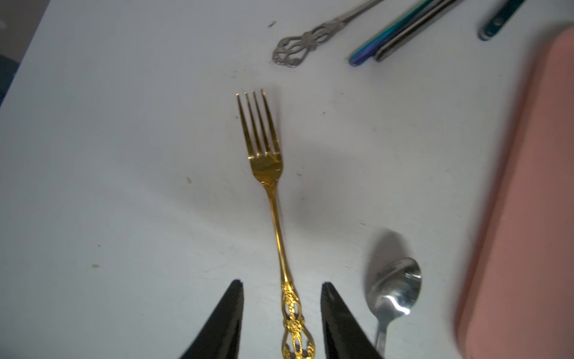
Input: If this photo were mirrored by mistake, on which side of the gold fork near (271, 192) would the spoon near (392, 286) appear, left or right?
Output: left
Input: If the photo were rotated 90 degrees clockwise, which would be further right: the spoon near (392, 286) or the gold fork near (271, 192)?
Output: the gold fork
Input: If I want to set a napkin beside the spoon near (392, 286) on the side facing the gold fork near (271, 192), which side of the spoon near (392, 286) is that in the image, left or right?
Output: left
